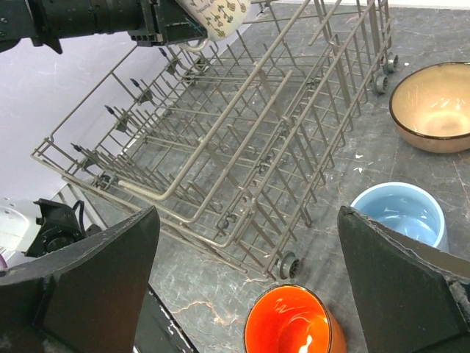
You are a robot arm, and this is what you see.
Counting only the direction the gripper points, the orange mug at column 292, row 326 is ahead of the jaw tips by 1.0 cm.
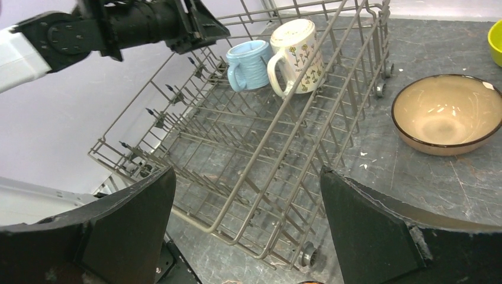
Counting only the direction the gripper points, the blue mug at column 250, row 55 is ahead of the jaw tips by 40.8 cm.
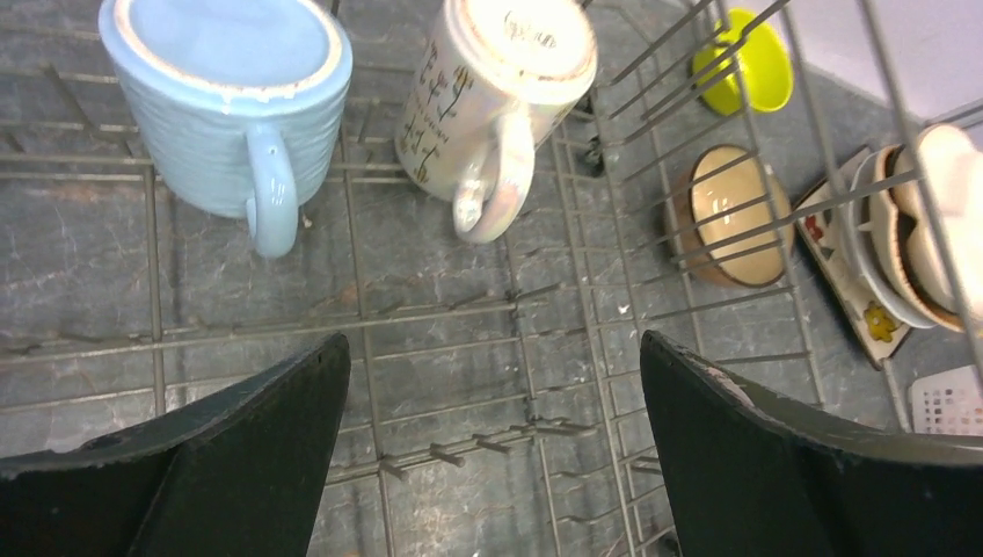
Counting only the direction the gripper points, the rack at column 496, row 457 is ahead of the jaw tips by 5.1 cm.
